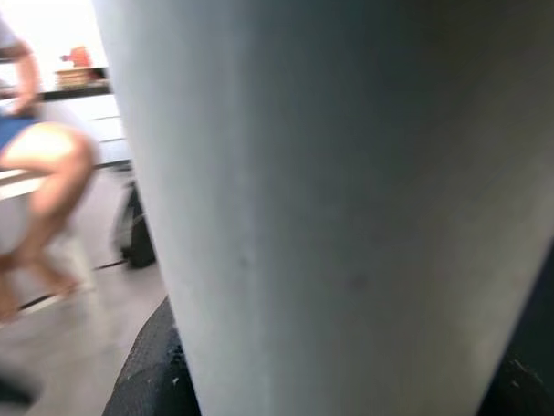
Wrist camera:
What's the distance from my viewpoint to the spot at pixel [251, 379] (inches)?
That's 2.4 in.
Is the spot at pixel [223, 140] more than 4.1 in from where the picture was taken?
Nope.
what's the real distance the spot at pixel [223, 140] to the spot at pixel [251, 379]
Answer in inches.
That's roughly 1.6 in.
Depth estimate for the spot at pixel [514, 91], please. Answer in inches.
Close to 1.7 in.
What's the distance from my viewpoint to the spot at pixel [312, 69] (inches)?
It's about 1.7 in away.
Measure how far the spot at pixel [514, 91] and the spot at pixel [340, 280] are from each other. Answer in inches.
1.3 in
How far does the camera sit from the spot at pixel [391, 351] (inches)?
Close to 2.2 in.
